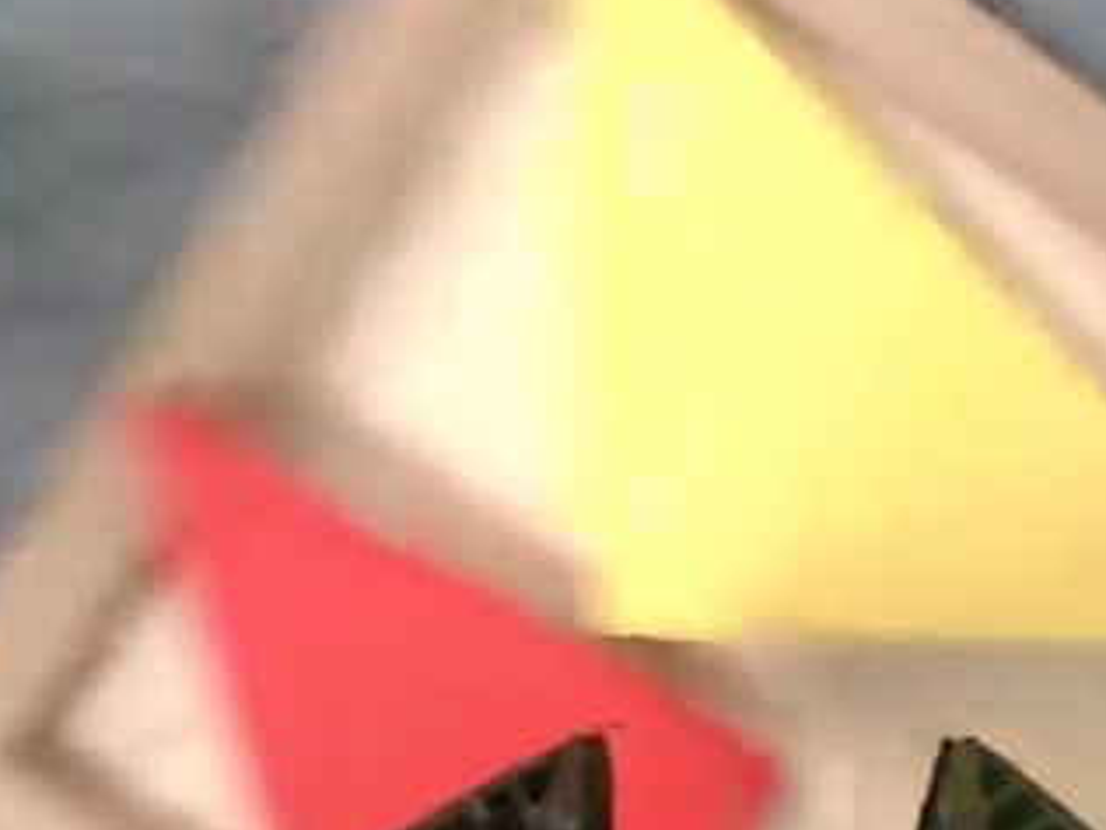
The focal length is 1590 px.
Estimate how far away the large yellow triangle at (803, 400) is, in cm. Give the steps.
Real size ≈ 4.9 cm
Edge pixels: (588, 606), (965, 246)
Size in the image = √((965 − 588)² + (606 − 246)²) = 521 px
Depth = focal length × real size ÷ size in the image = 1590 × 4.9 ÷ 521 = 15.0 cm
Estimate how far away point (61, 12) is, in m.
0.155
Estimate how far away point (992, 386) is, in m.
0.147
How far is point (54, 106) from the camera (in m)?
0.156
